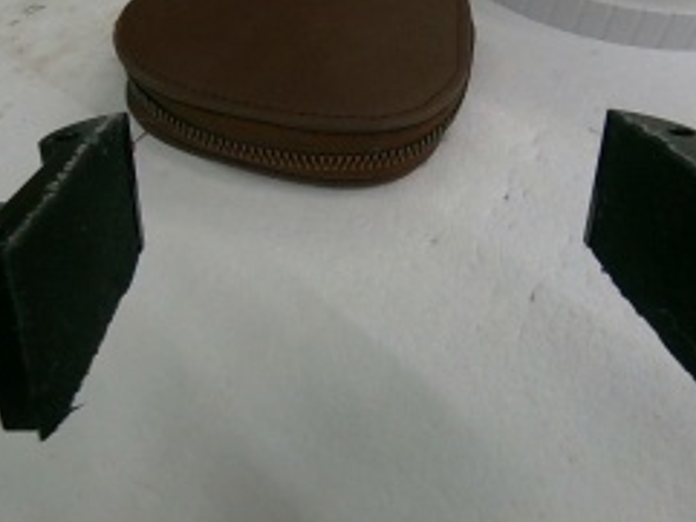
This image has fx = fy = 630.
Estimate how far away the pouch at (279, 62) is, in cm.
18.0
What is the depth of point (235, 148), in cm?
17.2
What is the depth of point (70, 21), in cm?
23.5
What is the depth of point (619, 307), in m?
0.156
